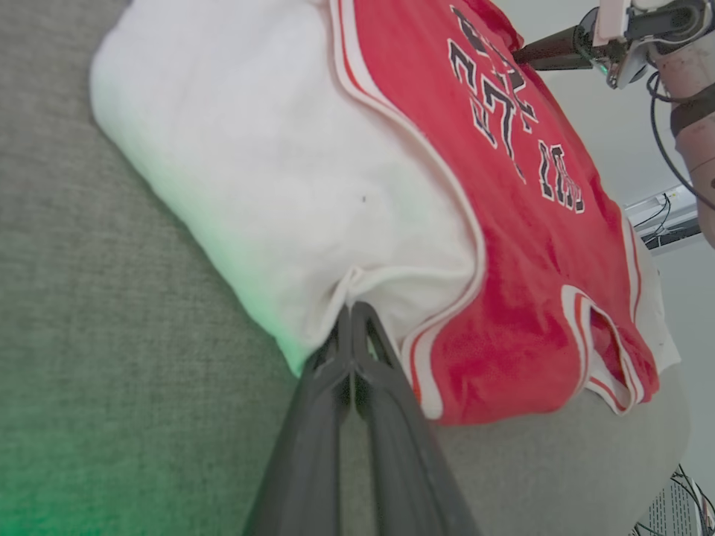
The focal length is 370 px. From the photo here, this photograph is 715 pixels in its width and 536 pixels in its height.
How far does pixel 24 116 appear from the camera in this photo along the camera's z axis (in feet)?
0.228

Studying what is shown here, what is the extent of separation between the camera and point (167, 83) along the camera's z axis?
0.083 m

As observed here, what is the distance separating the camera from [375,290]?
0.343ft

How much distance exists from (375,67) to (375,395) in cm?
11.8

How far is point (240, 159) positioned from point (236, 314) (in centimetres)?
3.9

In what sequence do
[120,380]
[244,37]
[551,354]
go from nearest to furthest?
1. [120,380]
2. [244,37]
3. [551,354]

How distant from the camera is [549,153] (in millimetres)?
254

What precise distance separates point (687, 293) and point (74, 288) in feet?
4.881

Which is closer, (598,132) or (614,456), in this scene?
(614,456)

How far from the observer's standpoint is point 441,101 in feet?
0.533

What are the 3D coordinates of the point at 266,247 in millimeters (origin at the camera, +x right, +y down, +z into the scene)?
(-22, -5, 89)

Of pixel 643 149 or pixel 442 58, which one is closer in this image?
pixel 442 58

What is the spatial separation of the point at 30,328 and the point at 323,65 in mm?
105

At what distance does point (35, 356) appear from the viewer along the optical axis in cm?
6.4

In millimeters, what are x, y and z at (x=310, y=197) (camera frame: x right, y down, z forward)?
(-13, -20, 102)

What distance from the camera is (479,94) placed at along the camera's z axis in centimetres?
20.2

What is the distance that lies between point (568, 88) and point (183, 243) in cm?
90.8

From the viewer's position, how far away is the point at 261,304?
0.088 metres

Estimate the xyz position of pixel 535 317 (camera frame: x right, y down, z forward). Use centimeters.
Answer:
(7.3, 2.0, 15.4)

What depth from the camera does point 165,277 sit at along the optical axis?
8.0 cm

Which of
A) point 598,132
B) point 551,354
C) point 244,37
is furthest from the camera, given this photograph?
point 598,132

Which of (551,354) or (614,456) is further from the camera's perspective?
(614,456)

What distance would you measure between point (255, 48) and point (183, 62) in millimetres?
24
